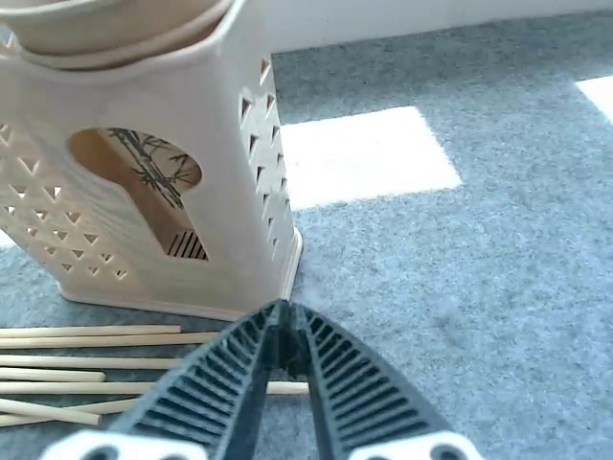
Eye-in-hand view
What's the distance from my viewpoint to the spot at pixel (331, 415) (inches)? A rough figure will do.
Depth: 3in.

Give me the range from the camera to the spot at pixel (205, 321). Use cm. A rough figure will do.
Its depth is about 25cm.

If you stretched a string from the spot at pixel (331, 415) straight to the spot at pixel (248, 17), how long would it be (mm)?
Close to 122mm.

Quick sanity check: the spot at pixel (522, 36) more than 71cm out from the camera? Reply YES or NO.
NO.

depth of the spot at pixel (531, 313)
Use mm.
Estimated at 236mm.

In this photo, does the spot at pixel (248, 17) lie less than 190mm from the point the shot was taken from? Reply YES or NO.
YES.

